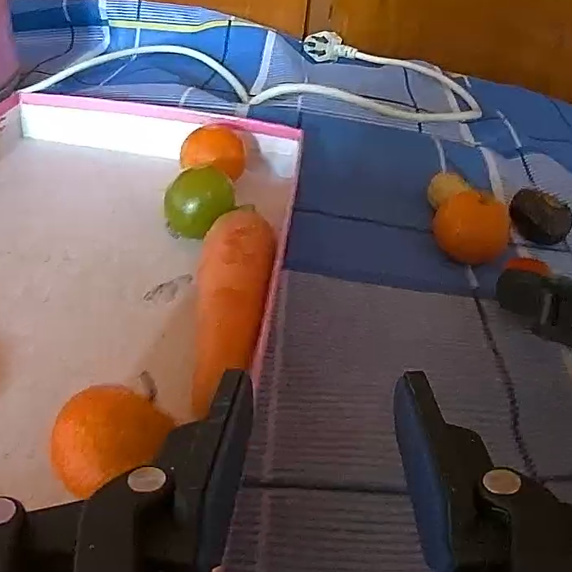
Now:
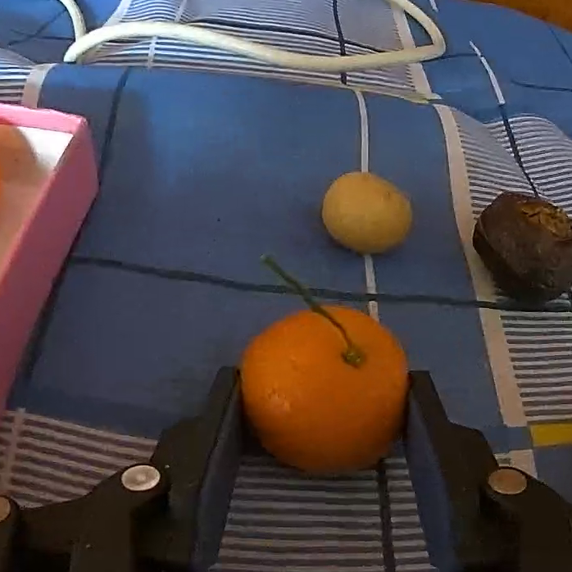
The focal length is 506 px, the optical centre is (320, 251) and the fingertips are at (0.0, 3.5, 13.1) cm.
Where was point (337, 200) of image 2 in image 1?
[436, 184]
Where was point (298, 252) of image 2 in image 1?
[418, 210]
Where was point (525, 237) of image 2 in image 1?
[538, 204]
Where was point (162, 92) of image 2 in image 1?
[322, 126]
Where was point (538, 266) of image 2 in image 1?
[545, 218]
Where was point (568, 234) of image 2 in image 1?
[561, 206]
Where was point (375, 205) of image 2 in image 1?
[458, 185]
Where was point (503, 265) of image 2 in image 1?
[526, 220]
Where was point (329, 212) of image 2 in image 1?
[431, 192]
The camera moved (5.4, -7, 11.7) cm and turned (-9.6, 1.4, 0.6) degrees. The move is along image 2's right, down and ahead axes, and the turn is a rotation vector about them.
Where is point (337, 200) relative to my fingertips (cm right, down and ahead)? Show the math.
In image 1: (436, 184)
Lens distortion: small
Corrected for the turn = (436, 184) rotated by (9.6, -1.4, -0.6) degrees = (426, 94)
Disparity in y = 94 − 200 = -106 px
Pixels from centre = 94 − 251 = -157 px
Depth = (focal length × move down − pixels from centre × move ahead) ÷ disparity = (506 × (-7) − (-157) × 11.7) ÷ (-106) = (-3542 − (-1836.9)) ÷ (-106) = -1705.1 ÷ (-106) = 16.1 cm
Right of the camera = (x − centre x) × depth ÷ focal length = (337 − 320) × 16.1 ÷ 506 = 0.5 cm
Down from the camera = (y − centre y) × depth ÷ focal length = (200 − 251) × 16.1 ÷ 506 = -1.6 cm
From the fingertips = (right, down, depth) − fingertips = (0.5, -1.6, 16.1) − (0.0, 3.5, 13.1) = (0.5, -5.1, 3.0) cm
Between the fingers? no
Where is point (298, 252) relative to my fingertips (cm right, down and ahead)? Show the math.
In image 1: (418, 210)
Lens distortion: small
Corrected for the turn = (418, 210) rotated by (9.6, -1.4, -0.6) degrees = (407, 122)
Disparity in y = 122 − 252 = -130 px
Pixels from centre = 122 − 251 = -129 px
Depth = (focal length × move down − pixels from centre × move ahead) ÷ disparity = (506 × (-7) − (-129) × 11.7) ÷ (-130) = (-3542 − (-1509.3)) ÷ (-130) = -2032.7 ÷ (-130) = 15.6 cm
Right of the camera = (x − centre x) × depth ÷ focal length = (298 − 320) × 15.6 ÷ 506 = -0.7 cm
Down from the camera = (y − centre y) × depth ÷ focal length = (252 − 251) × 15.6 ÷ 506 = 0.0 cm
From the fingertips = (right, down, depth) − fingertips = (-0.7, 0.0, 15.6) − (0.0, 3.5, 13.1) = (-0.7, -3.5, 2.5) cm
Between the fingers? no
